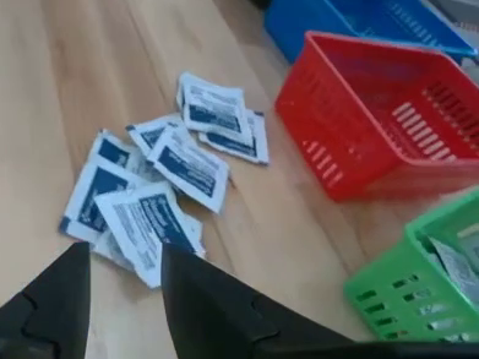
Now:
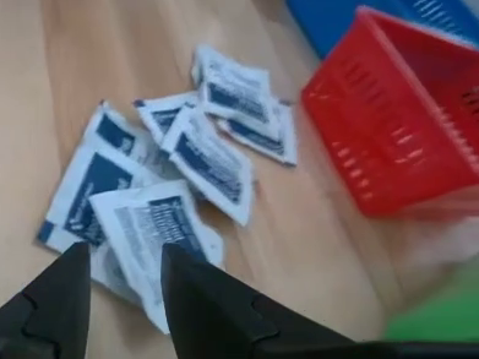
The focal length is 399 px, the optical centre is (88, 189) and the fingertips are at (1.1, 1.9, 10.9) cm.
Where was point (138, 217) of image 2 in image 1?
[131, 210]
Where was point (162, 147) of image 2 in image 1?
[148, 158]
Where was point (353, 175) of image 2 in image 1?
[319, 168]
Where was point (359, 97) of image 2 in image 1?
[318, 103]
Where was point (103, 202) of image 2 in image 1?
[105, 201]
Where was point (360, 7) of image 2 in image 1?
[307, 31]
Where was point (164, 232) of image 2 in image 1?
[153, 220]
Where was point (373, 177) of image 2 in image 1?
[336, 167]
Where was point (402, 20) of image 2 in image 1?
[349, 36]
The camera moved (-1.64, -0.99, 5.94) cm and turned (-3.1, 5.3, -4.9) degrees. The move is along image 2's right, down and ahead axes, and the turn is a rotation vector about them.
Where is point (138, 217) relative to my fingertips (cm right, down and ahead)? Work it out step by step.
Same point in image 1: (131, 210)
Lens distortion: small
Without the rotation = (131, 210) rotated by (3.1, -5.3, 4.9) degrees = (93, 190)
Parallax in x = 93 − 138 = -45 px
Pixels from centre = 93 − 88 = 5 px
Depth = (focal length × move right − pixels from centre × move ahead) / parallax = (399 × (-1.64) − 5 × 5.94) / (-45) = (-654.36 − 29.7) / (-45) = -684.06 / (-45) = 15.2 cm
Right of the camera = (x − centre x) × depth / focal length = (138 − 88) × 15.2 / 399 = 1.9 cm
Down from the camera = (y − centre y) × depth / focal length = (217 − 189) × 15.2 / 399 = 1.1 cm
From the fingertips = (right, down, depth) − fingertips = (1.9, 1.1, 15.2) − (1.1, 1.9, 10.9) = (0.8, -0.8, 4.3) cm
Between the fingers? no
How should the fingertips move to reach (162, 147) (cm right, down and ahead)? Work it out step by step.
Same point in image 1: (148, 158)
Lens distortion: small
Without the rotation = (148, 158) rotated by (3.1, -5.3, 4.9) degrees = (114, 140)
Parallax in x = 114 − 162 = -48 px
Pixels from centre = 114 − 88 = 26 px
Depth = (focal length × move right − pixels from centre × move ahead) / parallax = (399 × (-1.64) − 26 × 5.94) / (-48) = (-654.36 − 154.44) / (-48) = -808.8 / (-48) = 16.8 cm
Right of the camera = (x − centre x) × depth / focal length = (162 − 88) × 16.8 / 399 = 3.1 cm
Down from the camera = (y − centre y) × depth / focal length = (147 − 189) × 16.8 / 399 = -1.8 cm
From the fingertips = (right, down, depth) − fingertips = (3.1, -1.8, 16.8) − (1.1, 1.9, 10.9) = (2.0, -3.7, 5.9) cm
Between the fingers? no
